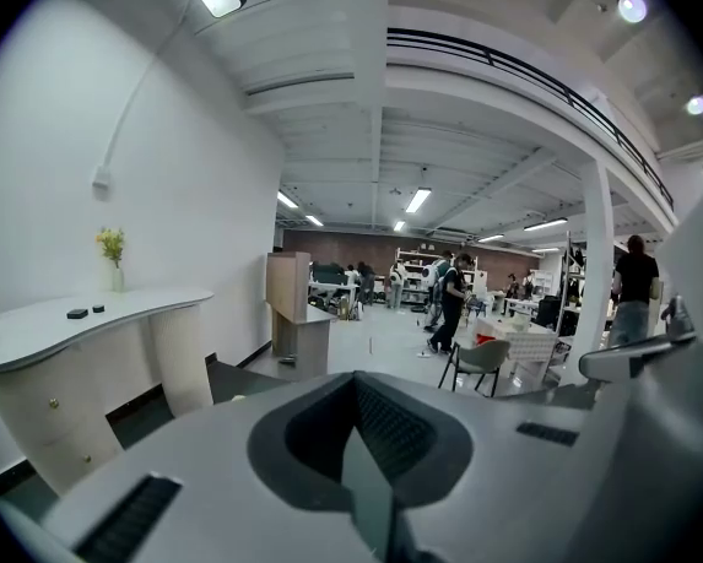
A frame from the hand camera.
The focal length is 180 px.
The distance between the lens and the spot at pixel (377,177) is 256 cm.
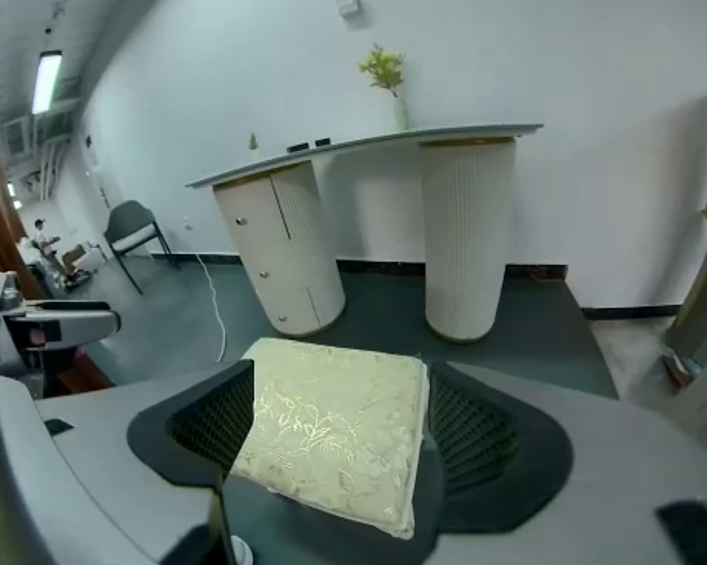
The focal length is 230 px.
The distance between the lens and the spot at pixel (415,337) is 92 cm.
